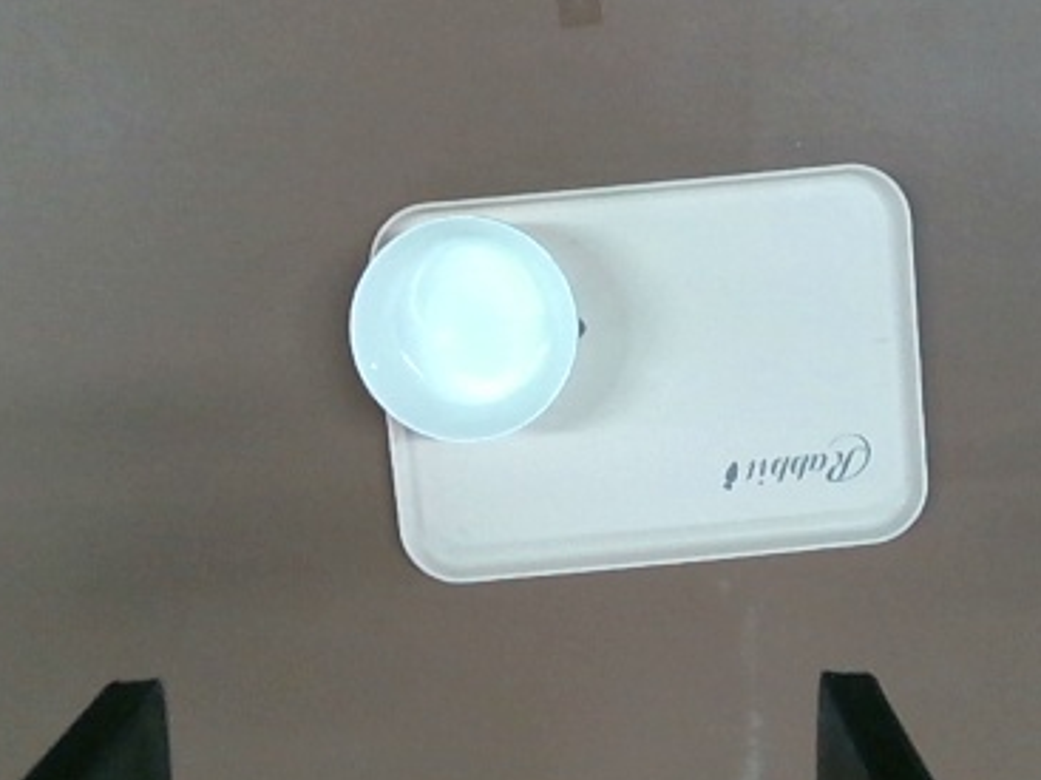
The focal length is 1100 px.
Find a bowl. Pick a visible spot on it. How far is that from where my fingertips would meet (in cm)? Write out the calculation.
Where the fingertips would meet: at (498, 697), depth ≈ 16.4 cm
Bowl: at (460, 310), depth ≈ 61.0 cm
Ahead = object depth - fingertip depth = 61.0 - 16.4 = 44.6 cm
Right of the fingertips ≈ -4.9 cm
Down from the fingertips ≈ -4.6 cm
Distance = √(ahead² + right² + down²) = √(44.6² + (-4.9)² + (-4.6)²) = 45.1 cm
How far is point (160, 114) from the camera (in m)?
0.618
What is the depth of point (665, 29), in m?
0.615
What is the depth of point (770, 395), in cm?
63.3
